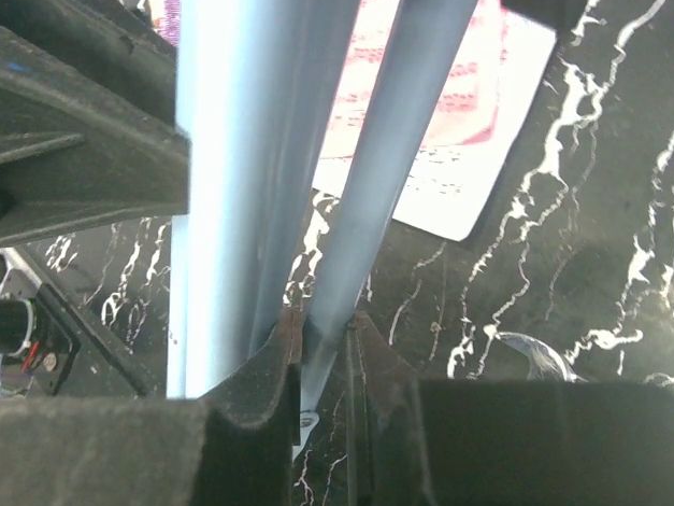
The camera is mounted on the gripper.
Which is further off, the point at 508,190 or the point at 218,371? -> the point at 508,190
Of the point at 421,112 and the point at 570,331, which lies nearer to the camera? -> the point at 421,112
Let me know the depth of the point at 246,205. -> about 0.099 meters
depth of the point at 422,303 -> about 0.284 meters
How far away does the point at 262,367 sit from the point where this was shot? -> about 0.093 meters
